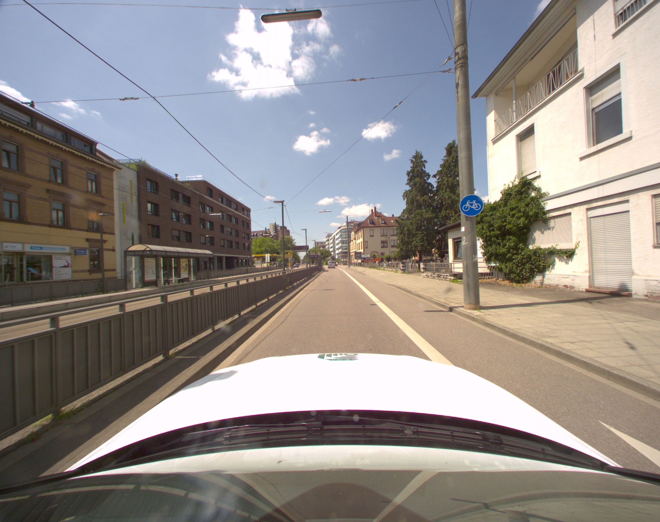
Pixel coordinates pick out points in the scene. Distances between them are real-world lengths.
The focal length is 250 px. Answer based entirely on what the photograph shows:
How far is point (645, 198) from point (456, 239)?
10.5 m

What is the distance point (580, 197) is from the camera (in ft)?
27.2

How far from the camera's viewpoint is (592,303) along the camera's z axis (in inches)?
262

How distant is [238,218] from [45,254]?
42315mm

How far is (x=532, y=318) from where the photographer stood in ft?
18.1

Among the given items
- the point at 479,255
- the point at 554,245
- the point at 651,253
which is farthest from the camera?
the point at 479,255

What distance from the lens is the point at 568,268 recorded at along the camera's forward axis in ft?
29.2

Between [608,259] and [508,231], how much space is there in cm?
391

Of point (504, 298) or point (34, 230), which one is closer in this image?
point (504, 298)

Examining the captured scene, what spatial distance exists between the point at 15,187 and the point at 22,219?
2.33m

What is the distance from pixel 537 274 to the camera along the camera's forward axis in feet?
33.6

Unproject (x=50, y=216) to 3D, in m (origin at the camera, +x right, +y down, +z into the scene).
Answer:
(-23.69, -3.53, 20.60)

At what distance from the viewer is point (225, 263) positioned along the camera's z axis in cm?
5744

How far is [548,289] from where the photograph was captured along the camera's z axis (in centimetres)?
930

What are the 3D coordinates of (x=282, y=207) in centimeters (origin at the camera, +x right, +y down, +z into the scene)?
(-280, -272, 1315)

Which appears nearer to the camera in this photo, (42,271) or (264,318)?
(264,318)

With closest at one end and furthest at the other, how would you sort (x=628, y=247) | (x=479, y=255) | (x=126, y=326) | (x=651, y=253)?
(x=126, y=326) → (x=651, y=253) → (x=628, y=247) → (x=479, y=255)

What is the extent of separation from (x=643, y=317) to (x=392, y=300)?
235 inches

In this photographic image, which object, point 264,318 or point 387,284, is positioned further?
point 387,284

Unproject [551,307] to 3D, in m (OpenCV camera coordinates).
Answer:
(5.64, 1.23, 6.41)

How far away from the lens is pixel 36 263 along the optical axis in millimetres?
22333

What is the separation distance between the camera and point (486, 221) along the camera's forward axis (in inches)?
484

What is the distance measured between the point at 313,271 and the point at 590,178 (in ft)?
81.1
